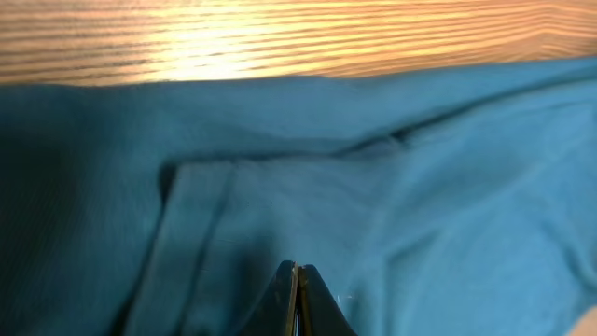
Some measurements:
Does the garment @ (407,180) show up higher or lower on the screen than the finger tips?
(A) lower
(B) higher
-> (B)
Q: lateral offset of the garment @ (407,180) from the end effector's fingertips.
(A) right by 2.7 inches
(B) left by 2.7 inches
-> (A)
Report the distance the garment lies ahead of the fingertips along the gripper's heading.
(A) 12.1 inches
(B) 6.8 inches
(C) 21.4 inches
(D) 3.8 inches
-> (D)
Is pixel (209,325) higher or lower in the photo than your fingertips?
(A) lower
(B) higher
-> (A)
